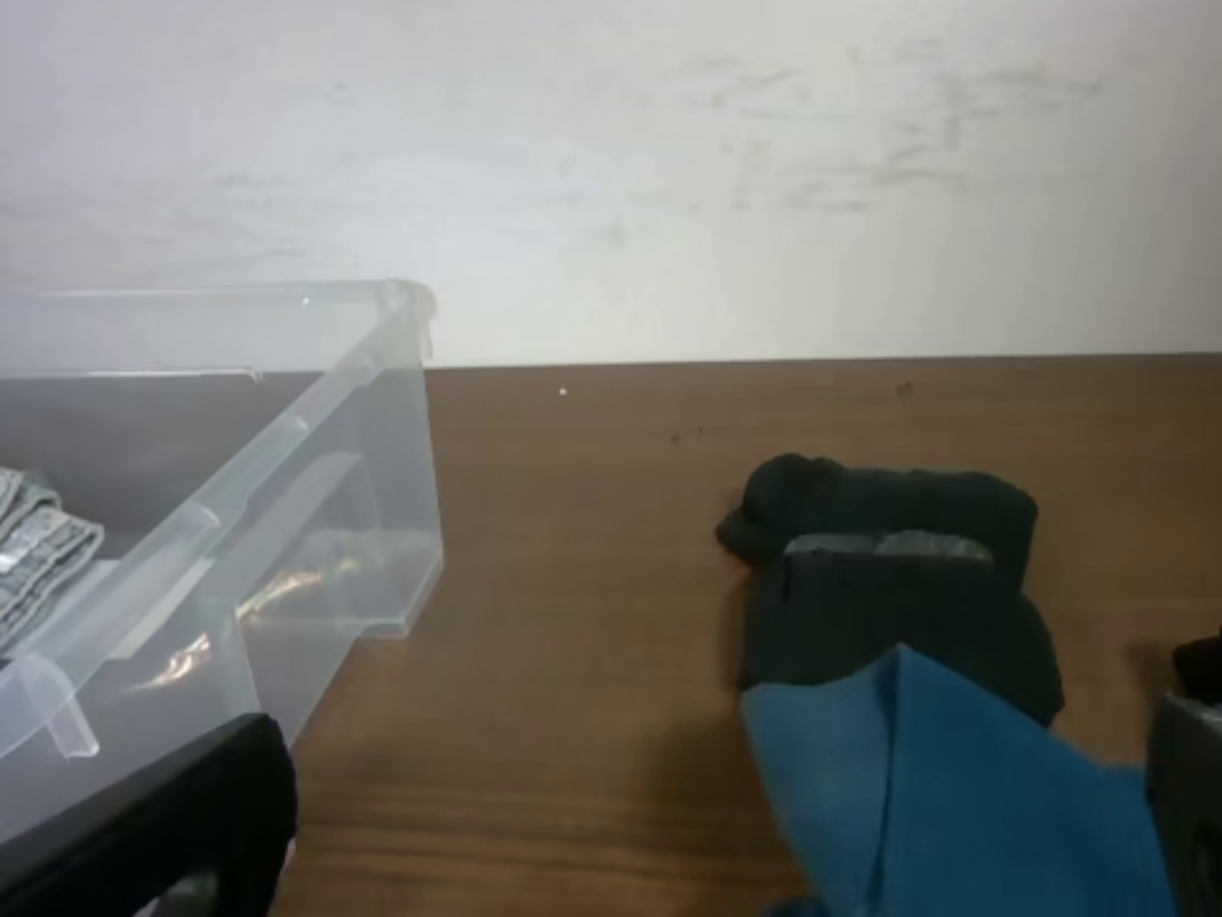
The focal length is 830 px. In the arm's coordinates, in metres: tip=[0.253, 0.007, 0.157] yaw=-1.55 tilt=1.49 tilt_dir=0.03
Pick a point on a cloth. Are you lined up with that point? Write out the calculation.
Cloth: at (971, 790)
Where the gripper would land, going straight down: below the picture
Offset right in the picture ≈ 0.067 m
Offset up in the picture ≈ 0.073 m
Picture right, in the arm's axes = (cos(yaw), sin(yaw)) = (cos(-1.55), sin(-1.55)) = (0.021, -1.000)
Picture up, in the arm's axes = (-sin(yaw), cos(yaw)) = (1.000, 0.021)
Move = offset right × picture right + offset up × picture up = 0.067 × (0.021, -1.000) + 0.073 × (1.000, 0.021) = (0.074, -0.065) m
Target = tip + move = (0.253, 0.007) + (0.074, -0.065) = (0.327, -0.058) m
Length of the move = √(0.074² + (-0.065)²) = 0.098 m
Lined up (within 0.02 m)? 0.098 ≥ 0.02, so no
